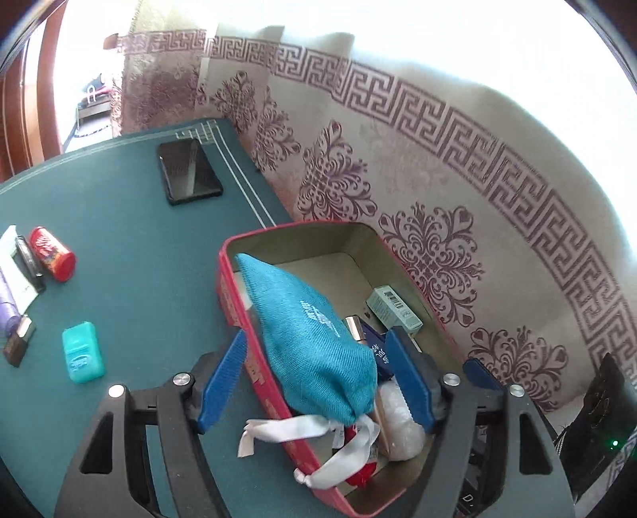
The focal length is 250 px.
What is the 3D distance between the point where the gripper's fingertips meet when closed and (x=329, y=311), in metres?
0.048

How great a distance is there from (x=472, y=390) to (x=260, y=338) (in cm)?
13.0

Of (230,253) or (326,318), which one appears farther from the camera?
(230,253)

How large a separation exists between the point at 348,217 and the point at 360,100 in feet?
0.456

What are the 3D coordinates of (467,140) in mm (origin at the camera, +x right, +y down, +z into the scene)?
(127, -105, 154)

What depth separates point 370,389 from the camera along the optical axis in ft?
0.410

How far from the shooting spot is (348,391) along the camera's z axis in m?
0.118

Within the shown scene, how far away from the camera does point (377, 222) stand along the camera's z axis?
0.270 m

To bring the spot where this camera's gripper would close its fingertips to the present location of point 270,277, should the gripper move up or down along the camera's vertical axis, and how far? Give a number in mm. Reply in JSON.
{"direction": "up", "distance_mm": 28}

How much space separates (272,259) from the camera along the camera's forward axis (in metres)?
0.259

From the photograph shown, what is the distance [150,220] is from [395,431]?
344 mm

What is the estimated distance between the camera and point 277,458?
15.5 cm

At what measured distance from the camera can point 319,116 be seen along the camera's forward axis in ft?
0.843

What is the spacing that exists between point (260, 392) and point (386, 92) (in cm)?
27.9

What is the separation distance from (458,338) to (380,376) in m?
0.095

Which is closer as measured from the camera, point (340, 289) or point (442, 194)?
point (442, 194)

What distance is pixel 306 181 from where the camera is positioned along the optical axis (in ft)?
0.976

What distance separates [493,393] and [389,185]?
0.700ft

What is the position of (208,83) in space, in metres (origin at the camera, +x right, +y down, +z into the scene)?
(-0.218, -0.375, 0.361)

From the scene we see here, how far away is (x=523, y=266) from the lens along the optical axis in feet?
0.490

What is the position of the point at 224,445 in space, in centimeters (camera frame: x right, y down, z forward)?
(-7.3, 14.3, 14.9)

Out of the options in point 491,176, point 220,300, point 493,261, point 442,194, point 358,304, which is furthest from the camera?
point 358,304

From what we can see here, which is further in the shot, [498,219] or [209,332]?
[209,332]

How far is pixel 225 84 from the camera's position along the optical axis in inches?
14.08

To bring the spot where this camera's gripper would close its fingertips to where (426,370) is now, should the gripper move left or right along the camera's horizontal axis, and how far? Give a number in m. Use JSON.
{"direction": "right", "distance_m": 0.042}

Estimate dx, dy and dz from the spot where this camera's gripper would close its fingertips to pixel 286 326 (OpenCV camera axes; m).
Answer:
(-0.016, -0.001, 0.008)

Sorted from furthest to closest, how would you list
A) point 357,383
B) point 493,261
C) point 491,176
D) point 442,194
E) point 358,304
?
point 358,304 > point 442,194 > point 493,261 > point 491,176 > point 357,383
